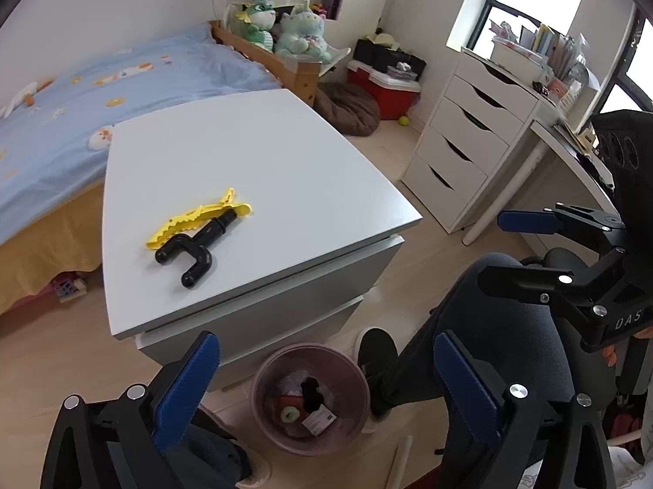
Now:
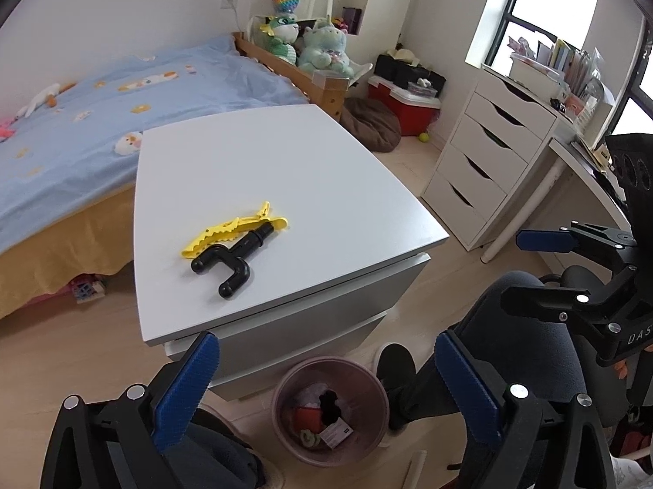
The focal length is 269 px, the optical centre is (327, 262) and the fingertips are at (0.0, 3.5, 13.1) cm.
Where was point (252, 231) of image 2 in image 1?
[214, 218]
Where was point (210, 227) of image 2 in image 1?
[174, 217]
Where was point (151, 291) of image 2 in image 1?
[119, 285]
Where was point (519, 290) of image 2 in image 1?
[497, 270]
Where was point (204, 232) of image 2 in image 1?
[168, 222]
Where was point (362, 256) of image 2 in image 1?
[330, 239]
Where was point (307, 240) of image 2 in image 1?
[272, 225]
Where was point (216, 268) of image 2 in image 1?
[180, 258]
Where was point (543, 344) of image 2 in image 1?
[525, 327]
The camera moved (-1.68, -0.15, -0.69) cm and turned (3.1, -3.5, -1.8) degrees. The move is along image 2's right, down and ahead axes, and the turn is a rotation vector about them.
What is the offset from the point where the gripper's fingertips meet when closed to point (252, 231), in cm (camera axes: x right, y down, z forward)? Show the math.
In image 1: (214, 218)
Lens distortion: too large to triangulate
Estimated depth ≈ 23.9 cm
Right of the camera ≈ -6.9 cm
Down from the camera ≈ -2.8 cm
Offset = (right, down, depth) - fingertips = (-6.9, -2.8, 23.9) - (0.0, 3.5, 13.1) = (-6.9, -6.3, 10.8) cm
Is that point where the fingertips would close? no
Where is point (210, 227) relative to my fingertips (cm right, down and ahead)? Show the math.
In image 1: (174, 217)
Lens distortion: too large to triangulate
Estimated depth ≈ 23.5 cm
Right of the camera ≈ -11.0 cm
Down from the camera ≈ -3.2 cm
Offset = (right, down, depth) - fingertips = (-11.0, -3.2, 23.5) - (0.0, 3.5, 13.1) = (-11.0, -6.7, 10.4) cm
Is that point where the fingertips would close? no
